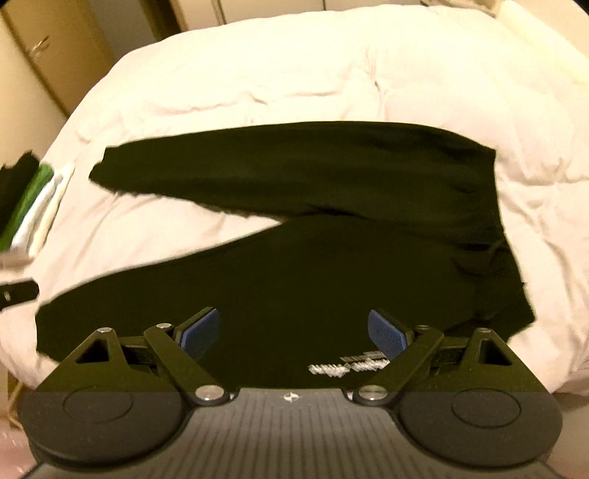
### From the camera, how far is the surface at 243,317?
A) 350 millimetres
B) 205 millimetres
A) 350 millimetres

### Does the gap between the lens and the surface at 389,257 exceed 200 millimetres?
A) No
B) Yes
B) Yes

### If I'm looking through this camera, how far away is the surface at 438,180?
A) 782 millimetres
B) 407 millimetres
B) 407 millimetres

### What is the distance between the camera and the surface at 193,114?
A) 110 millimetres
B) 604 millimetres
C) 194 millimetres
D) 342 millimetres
B) 604 millimetres

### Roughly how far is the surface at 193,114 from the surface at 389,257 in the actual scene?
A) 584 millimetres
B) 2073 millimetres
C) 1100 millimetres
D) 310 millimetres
A) 584 millimetres

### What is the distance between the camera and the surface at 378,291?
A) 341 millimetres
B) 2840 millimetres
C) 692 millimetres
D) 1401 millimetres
A) 341 millimetres

